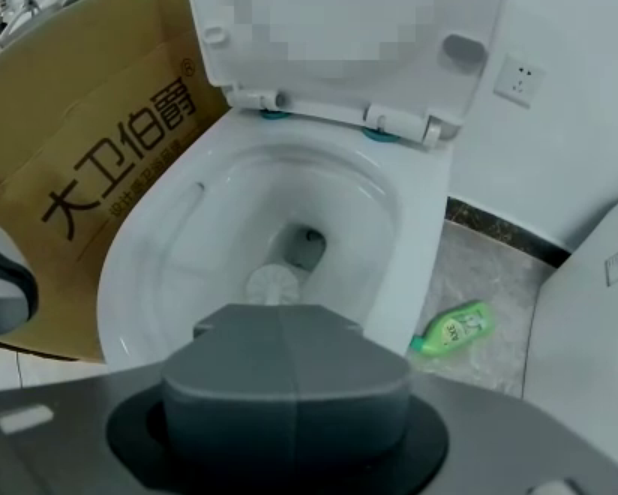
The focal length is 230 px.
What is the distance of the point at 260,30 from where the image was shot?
209mm

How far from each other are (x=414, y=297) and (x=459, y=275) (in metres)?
0.534

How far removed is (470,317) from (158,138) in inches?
30.95

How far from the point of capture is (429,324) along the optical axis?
52.8cm

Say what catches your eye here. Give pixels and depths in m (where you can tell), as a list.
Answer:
- toilet bowl (168, 240): 0.291 m
- floor (513, 285)

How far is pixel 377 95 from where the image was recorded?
0.231m

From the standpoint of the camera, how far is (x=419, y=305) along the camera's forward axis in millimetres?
183

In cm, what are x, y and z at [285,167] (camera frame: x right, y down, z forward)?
(-3.8, -13.6, 36.6)

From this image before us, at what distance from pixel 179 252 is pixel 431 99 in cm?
38.2

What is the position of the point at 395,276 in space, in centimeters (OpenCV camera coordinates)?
(7.7, 2.6, 19.8)

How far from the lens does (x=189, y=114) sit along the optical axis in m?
0.365

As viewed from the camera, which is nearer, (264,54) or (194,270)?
(264,54)

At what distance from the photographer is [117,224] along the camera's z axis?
31.5 centimetres

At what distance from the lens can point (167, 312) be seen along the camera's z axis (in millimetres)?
267

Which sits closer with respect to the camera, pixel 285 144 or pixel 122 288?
pixel 122 288

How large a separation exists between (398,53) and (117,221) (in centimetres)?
47.3

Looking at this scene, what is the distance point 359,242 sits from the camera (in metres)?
0.339

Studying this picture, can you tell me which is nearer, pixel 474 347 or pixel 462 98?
pixel 462 98
